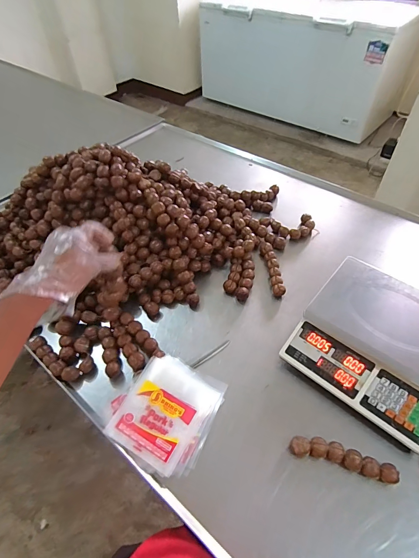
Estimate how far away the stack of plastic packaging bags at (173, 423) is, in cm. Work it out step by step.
Edges: (190, 367), (141, 466)
Physical size: about 23.4 cm
Size in pixels = sqrt((190 - 141)^2 + (466 - 367)^2) = 110 px
Focal length: about 320 px
Depth = focal length * physical size / size in pixels = 320 * 23.4 / 110 = 68.1 cm
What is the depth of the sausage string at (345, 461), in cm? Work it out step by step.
Edges: (290, 442), (399, 474)
Physical size: about 21.7 cm
Size in pixels = sqrt((399 - 290)^2 + (474 - 442)^2) = 114 px
Depth = focal length * physical size / size in pixels = 320 * 21.7 / 114 = 60.9 cm
